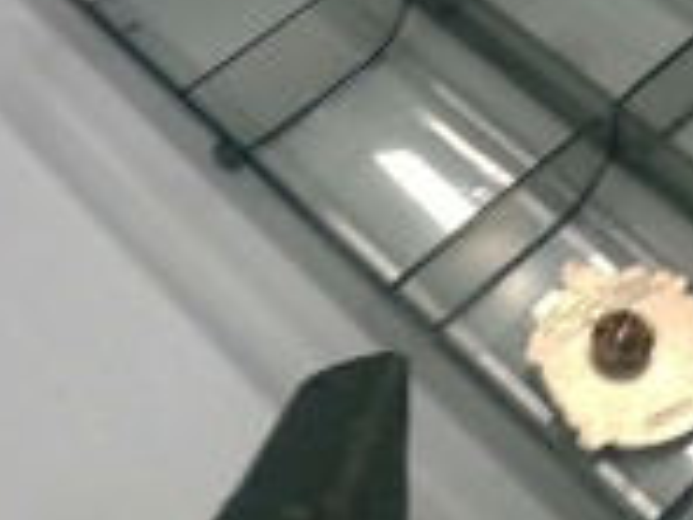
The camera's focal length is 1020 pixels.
Operator: Find the distance between the spot at (606,58) and the camera. In inches, please. Tell me briefly.
Robot: Looks like 8.7 in.
Operator: Can you tell how far the spot at (72,241) is from the camera in inches? Tell me briefly.
Robot: Roughly 8.6 in from the viewpoint.
Operator: If you measured from the camera, how much farther would the spot at (100,58) be than the spot at (676,428) in inches? Tell me briefly.
Robot: About 2.9 in further away.
Operator: Give me the range from the camera to the spot at (358,288). In inches, please. Answer in a sentence.
Robot: The camera is 8.0 in from the spot at (358,288).
